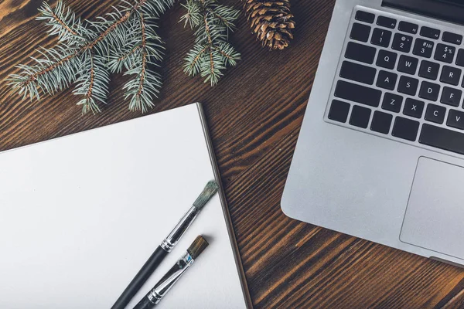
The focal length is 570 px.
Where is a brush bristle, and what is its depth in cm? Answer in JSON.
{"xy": [206, 195], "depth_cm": 50.1}
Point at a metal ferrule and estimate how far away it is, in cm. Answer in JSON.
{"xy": [170, 279], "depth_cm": 49.8}
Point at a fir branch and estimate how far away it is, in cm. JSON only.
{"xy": [143, 67], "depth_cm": 50.5}
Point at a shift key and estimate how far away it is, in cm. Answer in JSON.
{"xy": [358, 93], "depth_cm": 49.2}
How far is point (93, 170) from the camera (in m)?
0.51
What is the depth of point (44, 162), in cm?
51.5
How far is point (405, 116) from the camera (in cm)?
48.8
